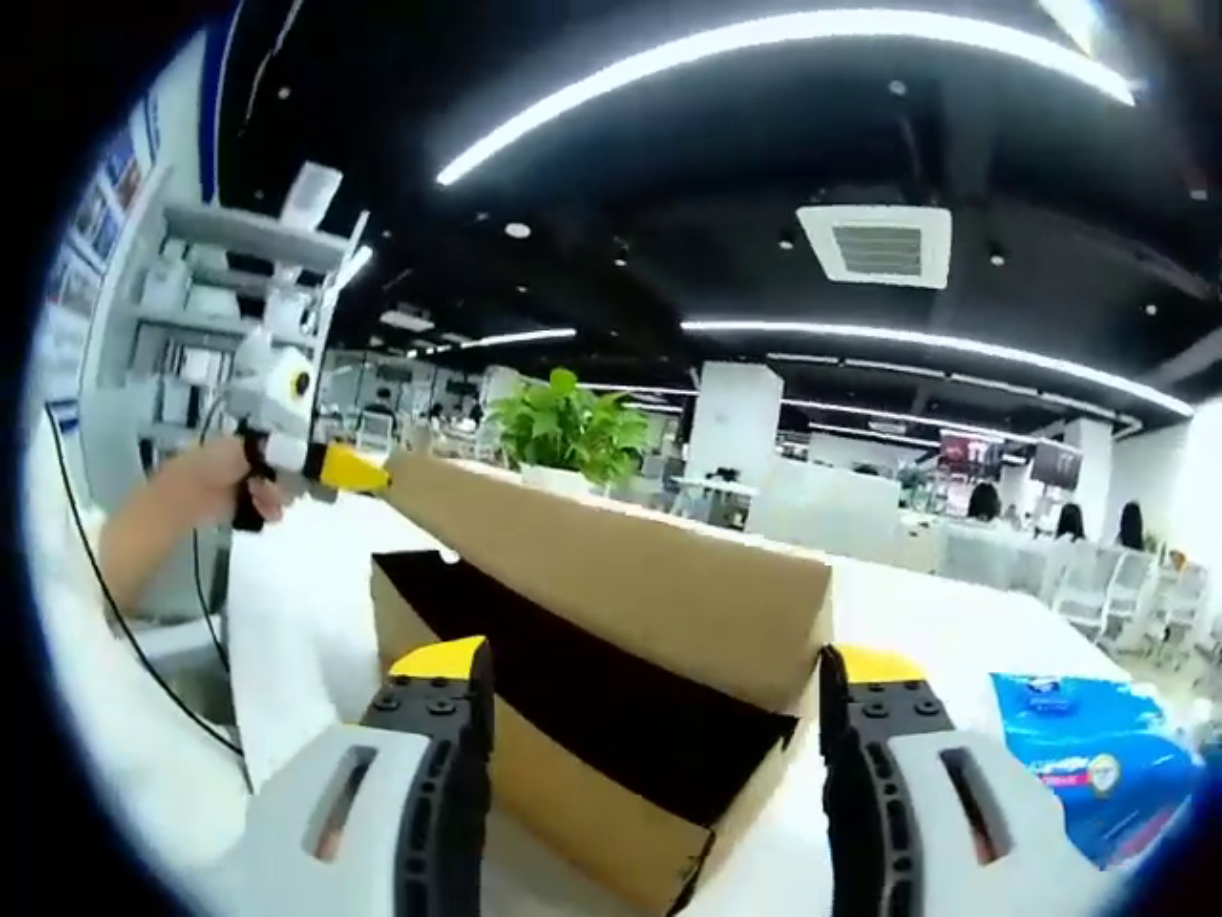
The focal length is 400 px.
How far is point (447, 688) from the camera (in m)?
0.076
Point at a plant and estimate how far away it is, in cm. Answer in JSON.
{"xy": [558, 425], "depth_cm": 78.3}
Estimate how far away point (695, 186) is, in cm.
212.5
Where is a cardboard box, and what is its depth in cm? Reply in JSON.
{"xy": [621, 602], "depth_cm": 11.3}
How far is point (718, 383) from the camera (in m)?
5.275
